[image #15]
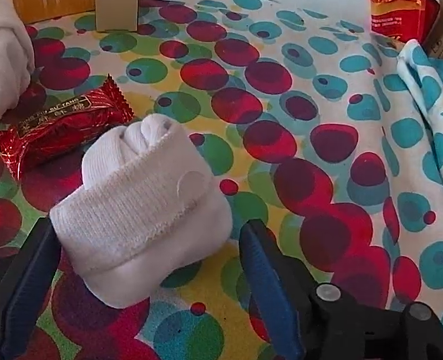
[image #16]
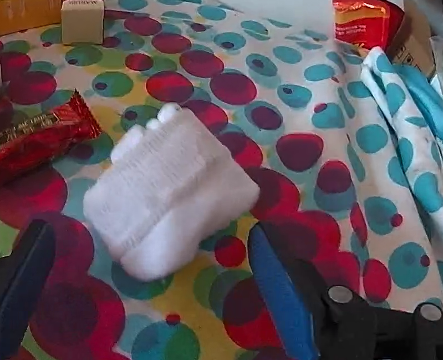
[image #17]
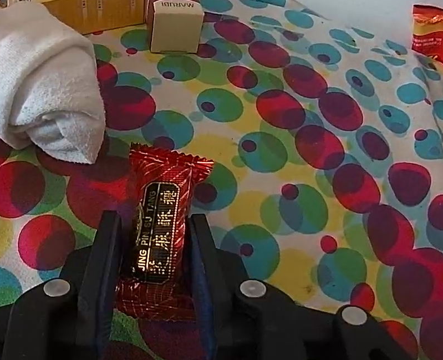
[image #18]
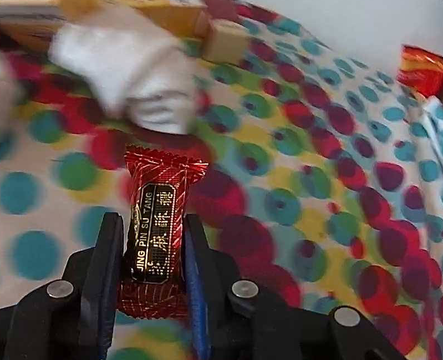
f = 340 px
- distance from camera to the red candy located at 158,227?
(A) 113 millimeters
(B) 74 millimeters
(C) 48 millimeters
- A
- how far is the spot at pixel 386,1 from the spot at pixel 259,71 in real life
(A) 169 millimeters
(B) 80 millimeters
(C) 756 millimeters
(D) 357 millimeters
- A
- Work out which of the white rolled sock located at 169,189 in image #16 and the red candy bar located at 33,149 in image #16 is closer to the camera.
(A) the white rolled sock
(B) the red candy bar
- A
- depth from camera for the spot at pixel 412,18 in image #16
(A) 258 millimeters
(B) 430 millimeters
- A
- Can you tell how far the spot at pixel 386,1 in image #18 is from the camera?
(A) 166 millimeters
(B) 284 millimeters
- B
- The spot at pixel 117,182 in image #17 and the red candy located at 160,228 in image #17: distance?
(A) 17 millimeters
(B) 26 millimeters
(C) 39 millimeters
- C
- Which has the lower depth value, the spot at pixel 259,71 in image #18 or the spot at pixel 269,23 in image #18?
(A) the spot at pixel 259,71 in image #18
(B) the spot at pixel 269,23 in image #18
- A
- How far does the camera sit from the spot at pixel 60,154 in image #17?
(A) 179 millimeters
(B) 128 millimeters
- B
